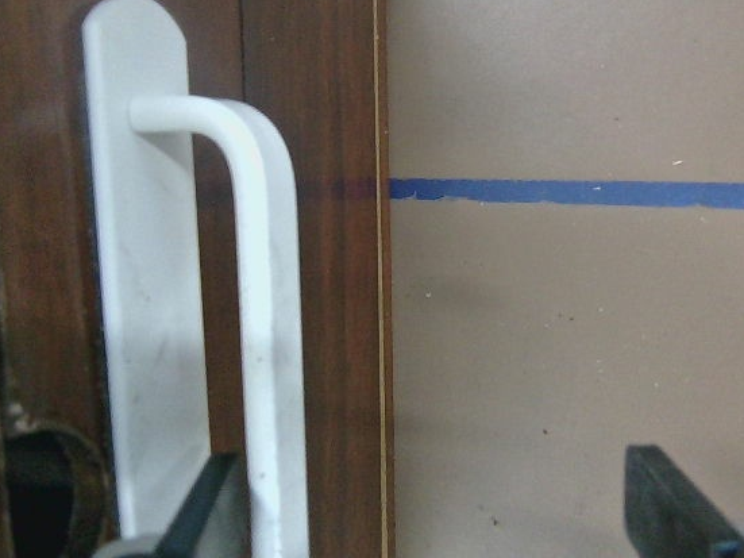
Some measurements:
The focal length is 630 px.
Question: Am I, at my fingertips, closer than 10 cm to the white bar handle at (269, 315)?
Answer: yes

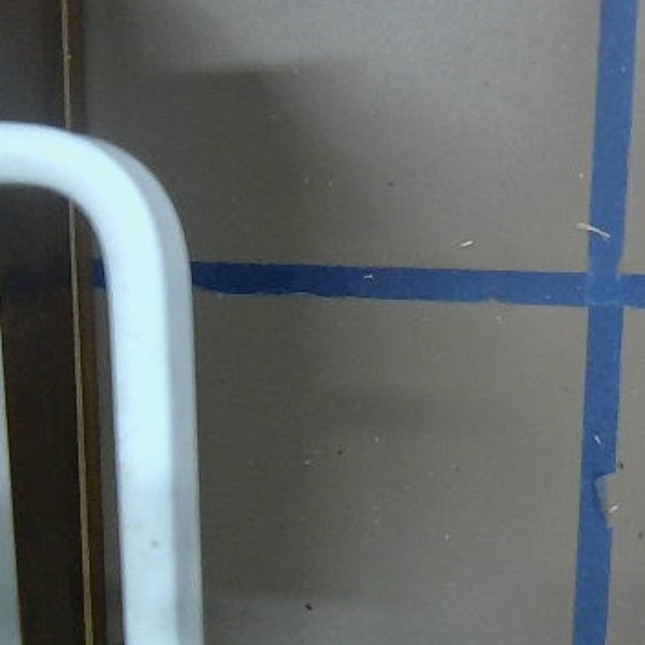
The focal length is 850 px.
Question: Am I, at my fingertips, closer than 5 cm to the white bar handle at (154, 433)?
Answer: no

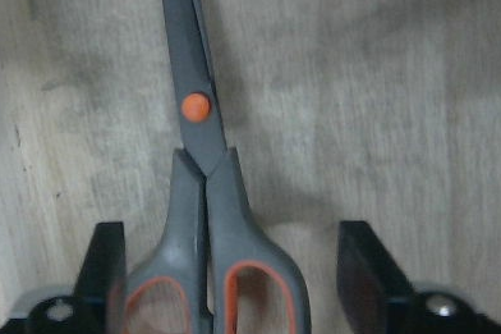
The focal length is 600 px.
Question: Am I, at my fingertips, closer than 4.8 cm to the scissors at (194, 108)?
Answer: no

